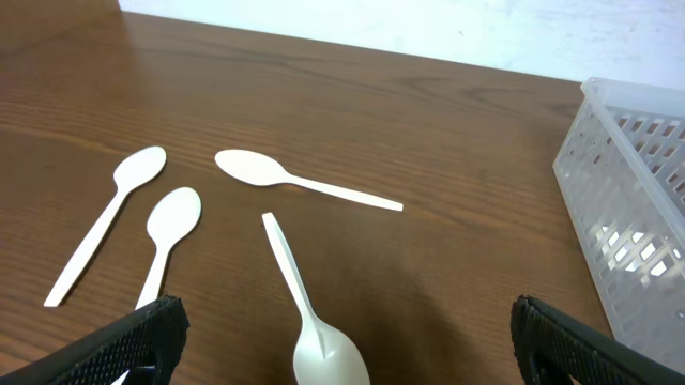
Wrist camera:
**With x increasing rightward, is the step dx from the image centre to the white spoon located at (x=141, y=166) positive?
1: yes 2: no**
2

**If you covered the left half of this photo with your hand, would most of the white spoon located at (x=141, y=166) still be visible?
1: no 2: yes**
1

